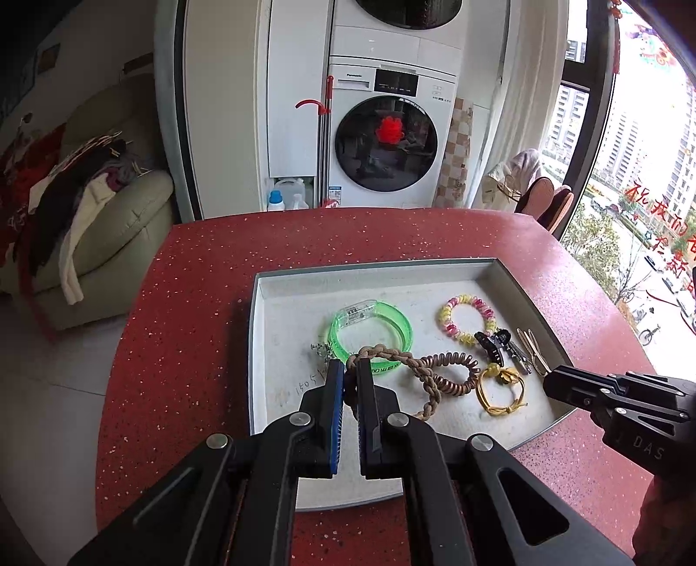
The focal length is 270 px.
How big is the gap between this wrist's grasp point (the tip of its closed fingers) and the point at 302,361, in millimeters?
108

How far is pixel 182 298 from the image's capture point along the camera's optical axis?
0.274m

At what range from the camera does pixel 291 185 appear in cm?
124.0

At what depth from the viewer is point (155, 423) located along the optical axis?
170mm

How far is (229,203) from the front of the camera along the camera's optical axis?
3.069ft

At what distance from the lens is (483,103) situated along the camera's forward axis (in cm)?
109.0

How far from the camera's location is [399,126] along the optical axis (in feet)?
3.406

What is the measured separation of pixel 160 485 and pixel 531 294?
421 mm

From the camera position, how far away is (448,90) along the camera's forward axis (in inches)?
36.13

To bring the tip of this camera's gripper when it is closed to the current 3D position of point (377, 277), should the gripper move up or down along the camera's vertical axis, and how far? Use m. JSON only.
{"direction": "up", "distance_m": 0.056}

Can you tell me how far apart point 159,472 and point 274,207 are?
3.822 feet

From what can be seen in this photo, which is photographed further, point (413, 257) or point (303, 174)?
point (303, 174)

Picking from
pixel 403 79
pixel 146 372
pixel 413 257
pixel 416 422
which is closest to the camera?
pixel 416 422

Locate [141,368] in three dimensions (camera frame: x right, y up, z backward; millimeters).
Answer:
(-212, -72, -203)

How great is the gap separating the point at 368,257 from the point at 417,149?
1.076 meters

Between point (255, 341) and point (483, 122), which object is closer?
point (255, 341)

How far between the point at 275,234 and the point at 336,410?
0.332m

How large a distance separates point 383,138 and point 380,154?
0.272 feet

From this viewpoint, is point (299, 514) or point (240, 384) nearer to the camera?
point (299, 514)

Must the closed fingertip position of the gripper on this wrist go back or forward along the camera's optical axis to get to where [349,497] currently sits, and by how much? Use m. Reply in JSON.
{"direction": "forward", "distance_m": 0.020}

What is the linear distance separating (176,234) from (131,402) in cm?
28.6

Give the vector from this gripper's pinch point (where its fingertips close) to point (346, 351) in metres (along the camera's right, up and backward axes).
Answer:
(-0.004, -0.010, -0.094)

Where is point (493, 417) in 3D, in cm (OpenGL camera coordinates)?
(12.5, -10.5, -19.7)

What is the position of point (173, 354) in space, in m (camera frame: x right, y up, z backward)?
(-0.177, -0.057, -0.222)

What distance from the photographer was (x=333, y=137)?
1050 mm

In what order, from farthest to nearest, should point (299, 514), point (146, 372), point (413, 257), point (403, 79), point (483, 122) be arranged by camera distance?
1. point (483, 122)
2. point (403, 79)
3. point (413, 257)
4. point (146, 372)
5. point (299, 514)

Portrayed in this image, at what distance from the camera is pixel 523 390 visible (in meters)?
0.205
